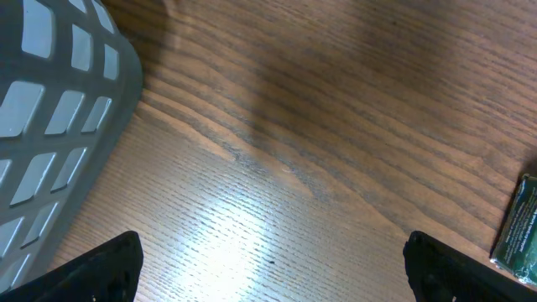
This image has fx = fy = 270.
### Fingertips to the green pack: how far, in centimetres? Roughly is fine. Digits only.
18

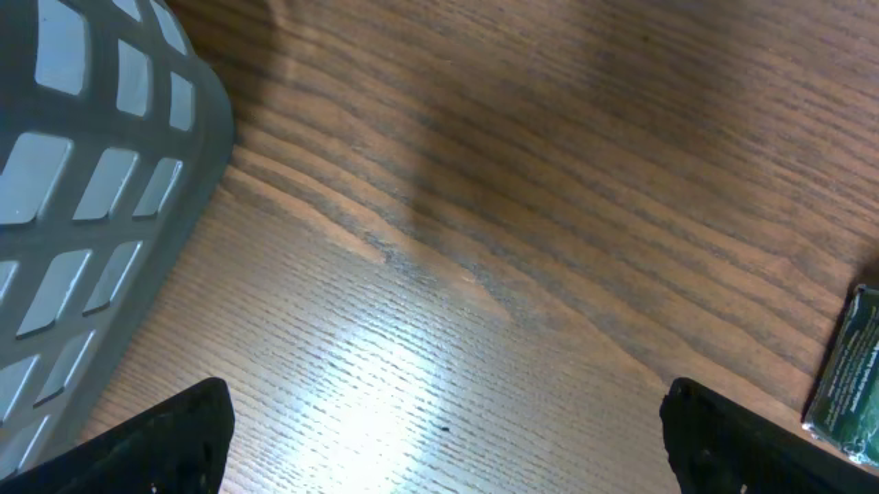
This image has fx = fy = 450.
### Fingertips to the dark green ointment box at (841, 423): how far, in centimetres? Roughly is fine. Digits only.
18

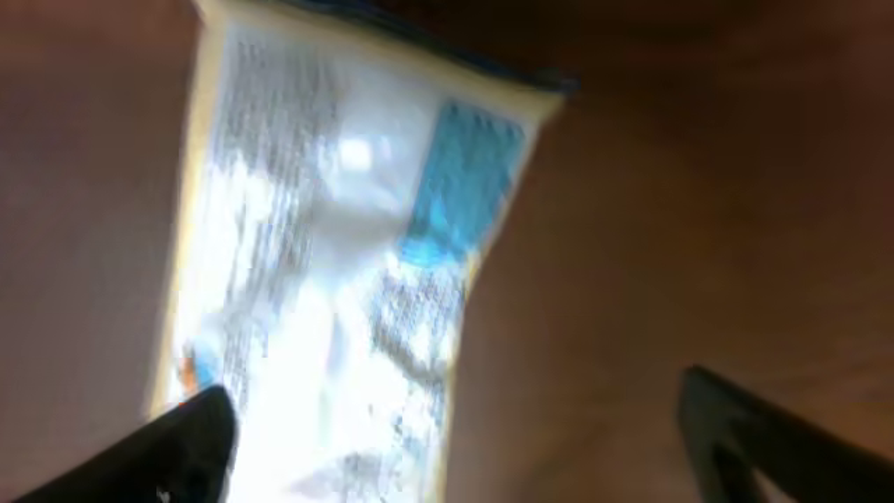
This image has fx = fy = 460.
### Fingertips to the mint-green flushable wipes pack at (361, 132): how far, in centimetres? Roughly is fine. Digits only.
12

